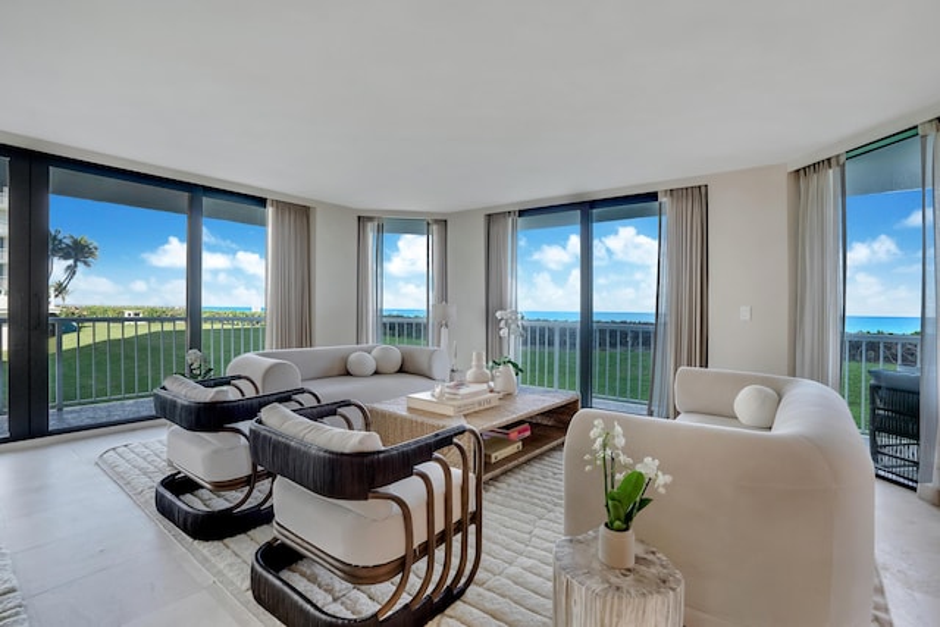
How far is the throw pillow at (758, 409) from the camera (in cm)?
235.2
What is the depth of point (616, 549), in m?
1.203
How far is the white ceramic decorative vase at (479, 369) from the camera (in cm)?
348.3
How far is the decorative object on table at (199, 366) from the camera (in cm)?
392.2
